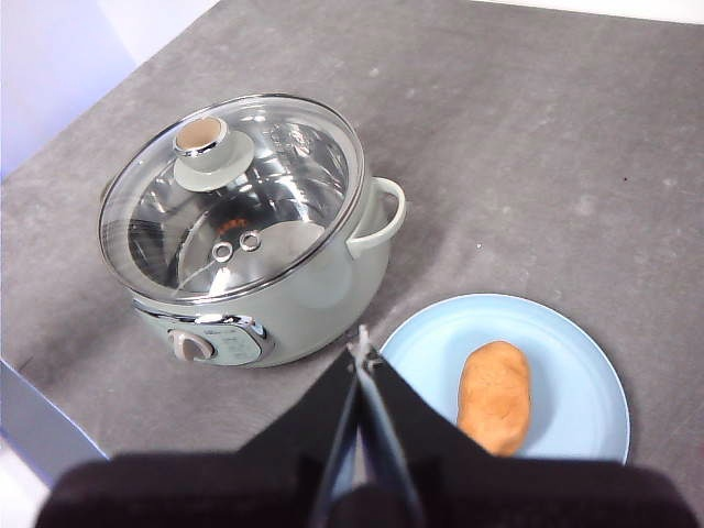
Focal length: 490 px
**Question:** At what distance from the camera does the spot at pixel (94, 254) appear? Use inches. Use a full sentence.
**Answer:** The depth at the spot at pixel (94, 254) is 24.4 inches.

**Question:** Calculate the distance from the spot at pixel (601, 224) to the spot at pixel (94, 254). Use inches. Use a full sentence.
**Answer:** Measured point to point, the spot at pixel (601, 224) and the spot at pixel (94, 254) are 22.9 inches apart.

**Question:** State how much farther from the camera the spot at pixel (455, 75) is than the spot at pixel (344, 474). Use inches. Use a full sentence.
**Answer:** The difference in camera distance, the spot at pixel (455, 75) minus the spot at pixel (344, 474), is 22.4 inches.

**Question:** Depth-wise, how much farther is the spot at pixel (601, 224) than the spot at pixel (689, 360)? Use inches. Use a full sentence.
**Answer:** The spot at pixel (601, 224) is more remote from the camera than the spot at pixel (689, 360) by 3.5 inches.

**Question:** Checking: how far is the spot at pixel (322, 195) from my camera right now? Use inches. Use a full sentence.
**Answer:** In camera coordinates, the spot at pixel (322, 195) has a depth of 20.7 inches.

**Question:** How far would I have to move to get from the spot at pixel (322, 195) to the spot at pixel (393, 264) in a straight line? Use inches. Use a full sentence.
**Answer:** Going straight from the spot at pixel (322, 195) to the spot at pixel (393, 264) covers 4.1 inches.

**Question:** Quick one: depth of the spot at pixel (393, 264)? Use inches. Answer in a sentence.
**Answer:** The distance from the camera to the spot at pixel (393, 264) comes out to 20.3 inches.

